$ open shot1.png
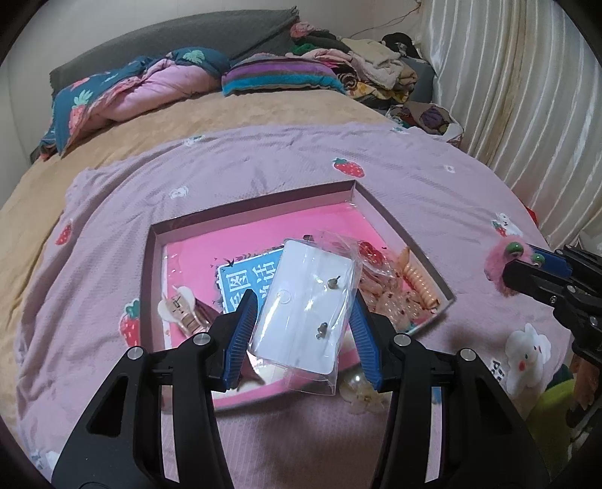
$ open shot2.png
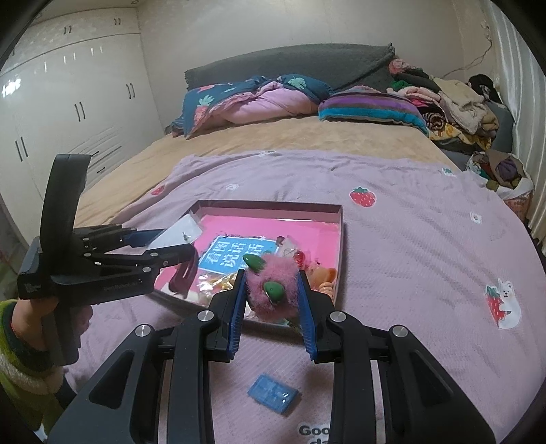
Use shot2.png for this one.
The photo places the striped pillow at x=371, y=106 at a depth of 0.89 metres.
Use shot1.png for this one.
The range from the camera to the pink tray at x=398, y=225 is 0.28 metres.
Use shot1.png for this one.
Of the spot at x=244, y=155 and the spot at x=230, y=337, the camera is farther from the spot at x=244, y=155.
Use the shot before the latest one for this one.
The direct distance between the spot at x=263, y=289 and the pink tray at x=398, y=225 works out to 0.18 metres.
